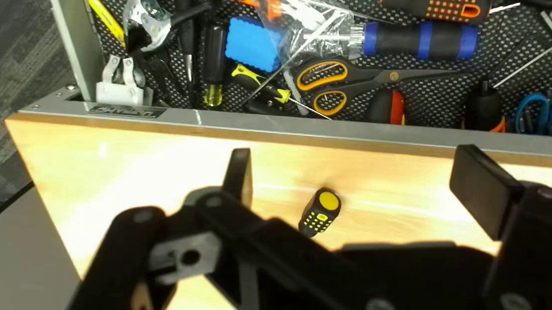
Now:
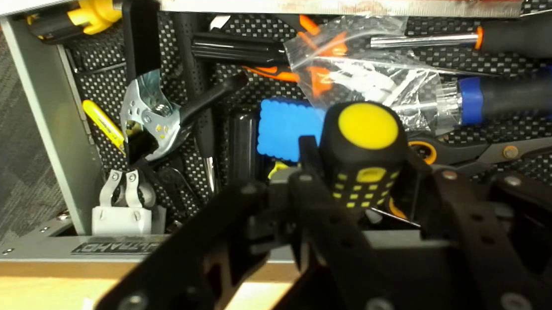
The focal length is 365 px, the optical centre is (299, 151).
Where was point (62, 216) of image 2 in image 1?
[70, 87]
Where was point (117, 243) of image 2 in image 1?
[121, 109]
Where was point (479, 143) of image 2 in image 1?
[375, 68]
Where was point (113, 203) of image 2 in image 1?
[113, 81]
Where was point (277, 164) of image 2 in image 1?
[239, 65]
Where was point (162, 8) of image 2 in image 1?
out of view
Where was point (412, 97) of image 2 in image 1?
[334, 30]
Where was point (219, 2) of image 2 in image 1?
out of view
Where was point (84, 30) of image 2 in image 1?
out of view
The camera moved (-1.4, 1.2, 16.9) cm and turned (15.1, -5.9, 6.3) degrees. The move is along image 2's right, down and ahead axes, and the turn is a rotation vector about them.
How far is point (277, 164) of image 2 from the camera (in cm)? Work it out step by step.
Same point in image 1: (239, 65)
Lens distortion: small
Corrected for the turn = (239, 65) rotated by (-15.1, 5.9, -6.3) degrees = (275, 168)
Disparity in y = 168 - 164 = 4 px, too small to triangulate
Depth by eye ≈ 37.7 cm
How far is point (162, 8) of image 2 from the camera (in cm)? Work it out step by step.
Same point in image 1: out of view, so can't triangulate
Depth by eye ≈ 32.9 cm
